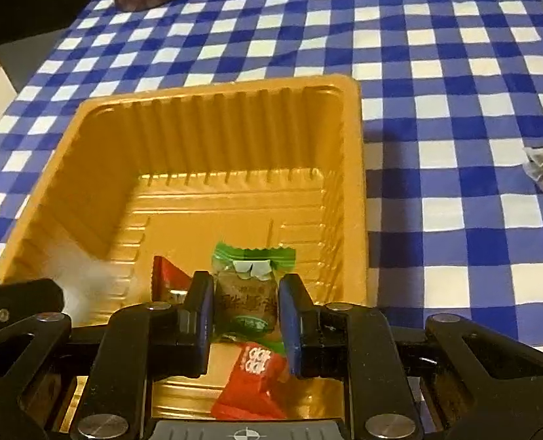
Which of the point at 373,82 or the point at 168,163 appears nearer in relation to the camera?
the point at 168,163

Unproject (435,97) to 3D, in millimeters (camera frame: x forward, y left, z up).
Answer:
(385, -138, 99)

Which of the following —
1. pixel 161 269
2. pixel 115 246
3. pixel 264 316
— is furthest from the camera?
pixel 115 246

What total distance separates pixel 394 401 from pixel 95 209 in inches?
12.38

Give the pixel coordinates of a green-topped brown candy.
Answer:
[251, 295]

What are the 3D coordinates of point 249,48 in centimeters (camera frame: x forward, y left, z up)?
(49.0, 2.2, 17.8)

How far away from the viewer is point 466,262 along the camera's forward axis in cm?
28.4

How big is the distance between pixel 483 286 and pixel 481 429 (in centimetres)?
23.4

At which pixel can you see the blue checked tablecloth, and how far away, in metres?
[477, 82], 0.385 metres

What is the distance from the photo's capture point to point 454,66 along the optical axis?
0.406 meters

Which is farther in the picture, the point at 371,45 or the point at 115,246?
the point at 371,45

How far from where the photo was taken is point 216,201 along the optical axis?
36.1cm

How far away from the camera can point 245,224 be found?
34.3cm

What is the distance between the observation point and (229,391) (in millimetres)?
245

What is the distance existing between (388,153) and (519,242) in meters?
0.121

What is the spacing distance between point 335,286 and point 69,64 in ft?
1.545

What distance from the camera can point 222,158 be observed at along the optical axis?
37.0cm

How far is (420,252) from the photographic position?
297mm

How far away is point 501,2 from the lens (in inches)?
18.02
